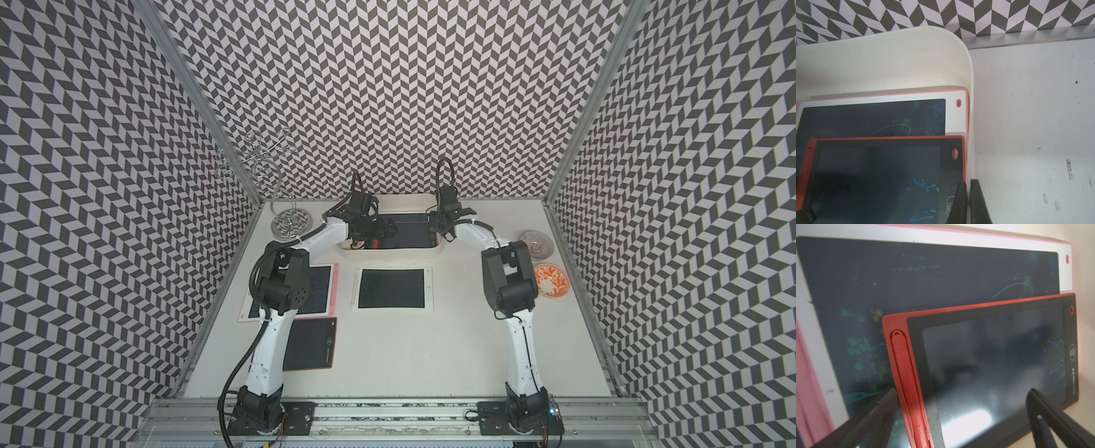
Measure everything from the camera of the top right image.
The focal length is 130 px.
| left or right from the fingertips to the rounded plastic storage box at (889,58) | left |
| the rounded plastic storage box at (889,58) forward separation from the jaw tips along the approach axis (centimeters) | 7.8 |
